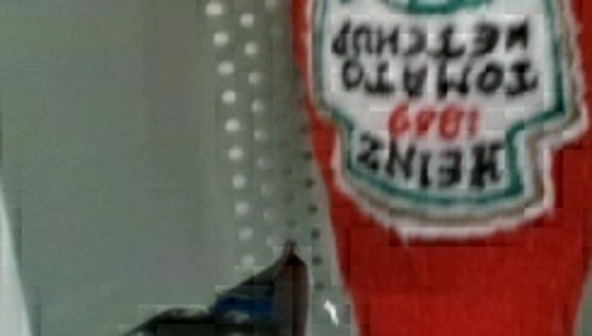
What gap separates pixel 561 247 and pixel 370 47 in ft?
0.196

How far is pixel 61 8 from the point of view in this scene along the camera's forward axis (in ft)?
0.596

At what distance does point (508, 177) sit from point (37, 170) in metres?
0.119

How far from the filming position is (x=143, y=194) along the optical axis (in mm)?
198

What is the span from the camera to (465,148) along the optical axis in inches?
6.08

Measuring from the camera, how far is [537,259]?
0.160 metres

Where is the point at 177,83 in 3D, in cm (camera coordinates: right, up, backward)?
(-3.0, 2.2, -19.0)

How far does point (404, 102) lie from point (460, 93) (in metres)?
0.012

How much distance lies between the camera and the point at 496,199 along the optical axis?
0.156 m

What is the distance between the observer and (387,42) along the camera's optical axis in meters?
0.151

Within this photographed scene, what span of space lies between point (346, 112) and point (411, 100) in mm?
15

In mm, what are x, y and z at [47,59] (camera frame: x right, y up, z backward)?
(-61, 27, -186)

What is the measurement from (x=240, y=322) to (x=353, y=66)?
0.060 meters

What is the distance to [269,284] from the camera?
138 millimetres

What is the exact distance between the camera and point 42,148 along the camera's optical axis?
0.195m

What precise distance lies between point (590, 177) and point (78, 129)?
12.5 cm

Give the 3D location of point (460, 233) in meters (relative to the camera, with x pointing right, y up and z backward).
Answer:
(0.035, -0.014, -0.160)

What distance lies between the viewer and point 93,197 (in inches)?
7.84
